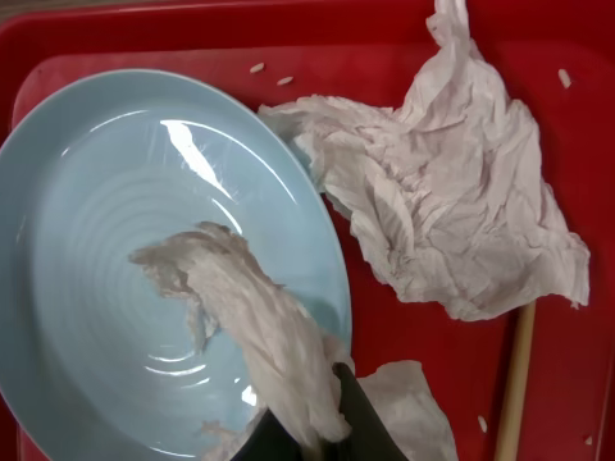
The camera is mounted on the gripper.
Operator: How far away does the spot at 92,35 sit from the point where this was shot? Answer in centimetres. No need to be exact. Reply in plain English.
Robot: The z-distance from the camera to the spot at 92,35 is 18 cm.
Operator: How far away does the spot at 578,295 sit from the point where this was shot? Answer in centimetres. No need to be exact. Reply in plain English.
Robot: The z-distance from the camera to the spot at 578,295 is 13 cm.
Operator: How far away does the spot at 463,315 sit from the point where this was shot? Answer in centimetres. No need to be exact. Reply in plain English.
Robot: The z-distance from the camera to the spot at 463,315 is 14 cm.
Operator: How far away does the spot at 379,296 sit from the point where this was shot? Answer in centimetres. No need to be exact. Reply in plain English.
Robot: The z-distance from the camera to the spot at 379,296 is 16 cm.
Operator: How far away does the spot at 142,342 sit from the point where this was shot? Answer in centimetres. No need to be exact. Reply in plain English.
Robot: The z-distance from the camera to the spot at 142,342 is 20 cm.
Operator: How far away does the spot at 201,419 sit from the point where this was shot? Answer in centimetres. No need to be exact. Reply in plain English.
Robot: The z-distance from the camera to the spot at 201,419 is 19 cm.
